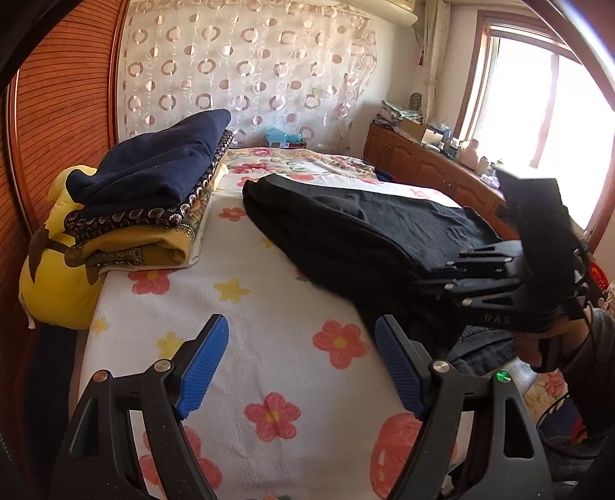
The z-distance from the camera to pixel (453,170) is 123.3 cm.
Measured from the camera, the wooden cabinet at (423,162) is 146.3 cm away.
Judging by eye, pixel (321,462) is 10.1 cm from the camera.
From where the picture was taken, the flowered bedsheet at (238,330) is about 16.6 cm away.
The distance between the lens and the black garment at (357,230) is 21.9 cm.
